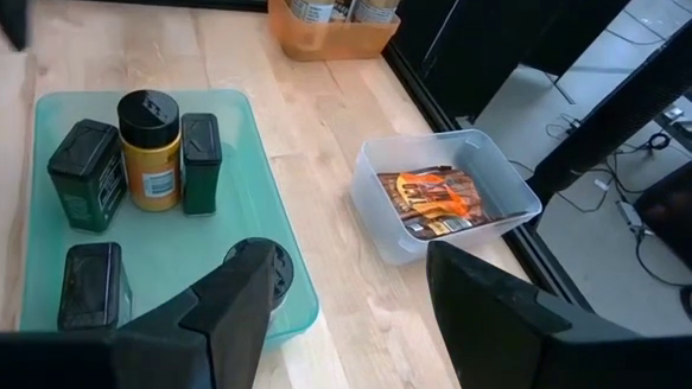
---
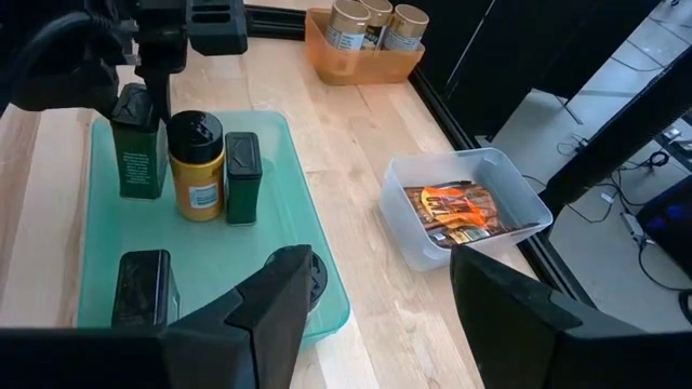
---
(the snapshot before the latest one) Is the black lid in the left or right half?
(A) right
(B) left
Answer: (B) left
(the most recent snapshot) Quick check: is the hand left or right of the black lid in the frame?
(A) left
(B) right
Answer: (B) right
